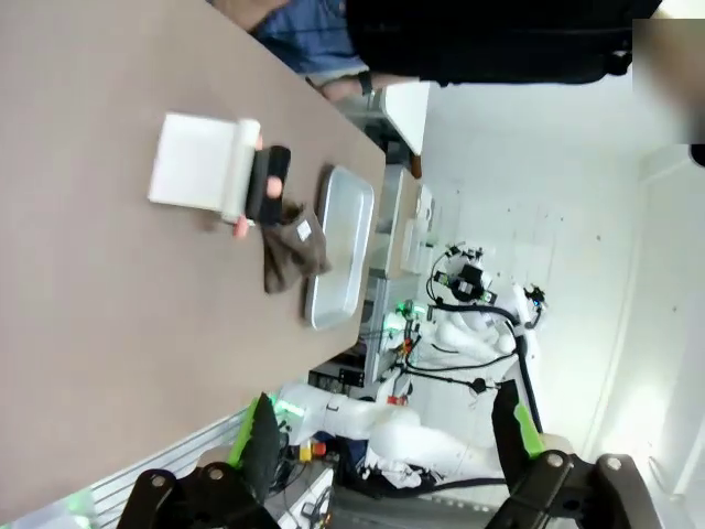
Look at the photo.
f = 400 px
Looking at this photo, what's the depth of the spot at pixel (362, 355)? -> 226.9cm or so.
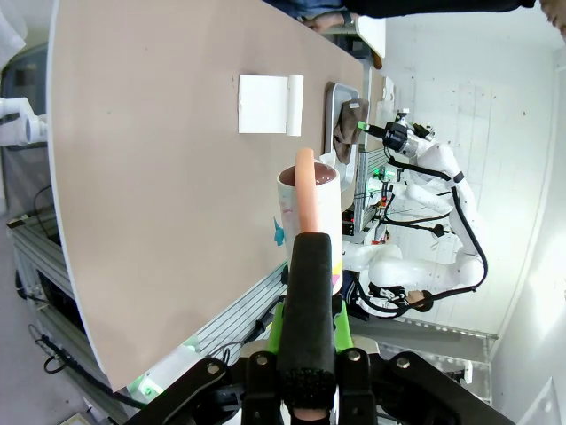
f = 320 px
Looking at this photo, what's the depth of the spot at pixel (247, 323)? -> 98.7cm or so.
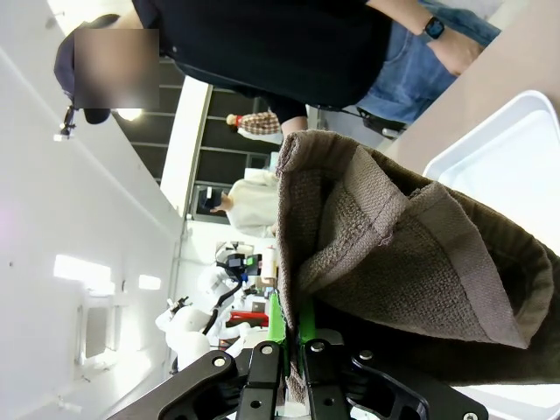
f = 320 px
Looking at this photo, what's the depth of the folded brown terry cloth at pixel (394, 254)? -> 11.7cm or so.
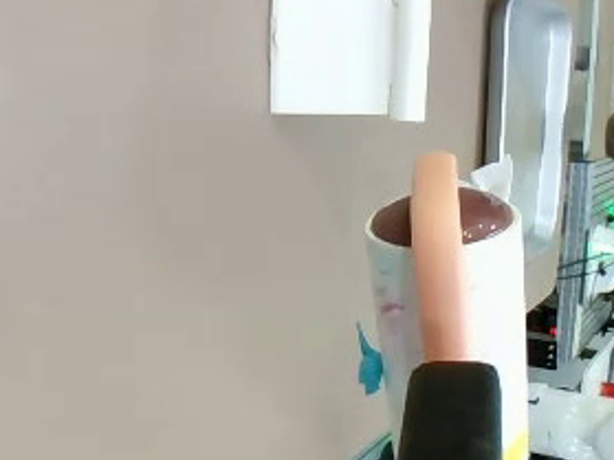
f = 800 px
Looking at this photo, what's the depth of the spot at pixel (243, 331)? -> 57.3cm or so.
